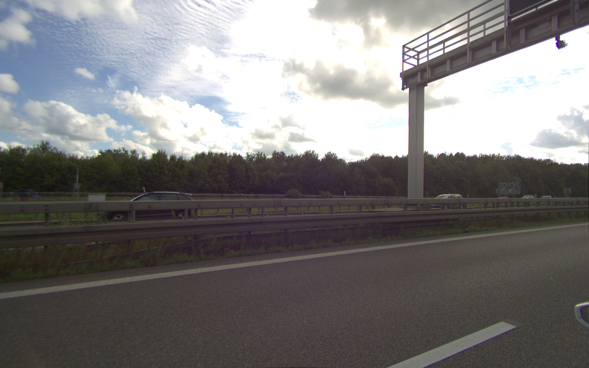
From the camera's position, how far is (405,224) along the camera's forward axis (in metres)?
10.8

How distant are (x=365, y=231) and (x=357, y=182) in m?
56.6

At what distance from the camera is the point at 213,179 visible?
5063 cm

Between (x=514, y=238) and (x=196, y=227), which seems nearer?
(x=196, y=227)

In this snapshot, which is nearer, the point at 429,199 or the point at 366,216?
the point at 366,216

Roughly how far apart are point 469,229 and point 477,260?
19.0 ft

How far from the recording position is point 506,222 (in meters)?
13.3

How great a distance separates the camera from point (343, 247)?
300 inches

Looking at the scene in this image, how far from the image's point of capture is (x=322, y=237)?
854 centimetres

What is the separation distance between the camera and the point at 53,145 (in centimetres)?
5082

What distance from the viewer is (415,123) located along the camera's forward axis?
11843 millimetres

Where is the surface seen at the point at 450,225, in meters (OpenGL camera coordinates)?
(6.11, -1.50, -11.98)

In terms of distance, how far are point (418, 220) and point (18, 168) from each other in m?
55.7

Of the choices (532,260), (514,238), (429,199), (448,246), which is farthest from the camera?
(429,199)

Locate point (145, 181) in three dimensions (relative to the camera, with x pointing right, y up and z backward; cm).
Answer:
(-2348, 69, -4687)

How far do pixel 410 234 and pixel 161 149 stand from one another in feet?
164

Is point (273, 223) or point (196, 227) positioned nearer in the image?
point (196, 227)

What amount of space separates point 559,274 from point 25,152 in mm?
60560

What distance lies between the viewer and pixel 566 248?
7.80 m

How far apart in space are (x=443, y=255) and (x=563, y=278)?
1.98 metres

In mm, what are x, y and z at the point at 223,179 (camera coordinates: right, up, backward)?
(-12652, 1150, -51935)

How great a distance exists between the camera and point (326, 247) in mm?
7506

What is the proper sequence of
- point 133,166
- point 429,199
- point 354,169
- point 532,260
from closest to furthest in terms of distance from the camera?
point 532,260 < point 429,199 < point 133,166 < point 354,169
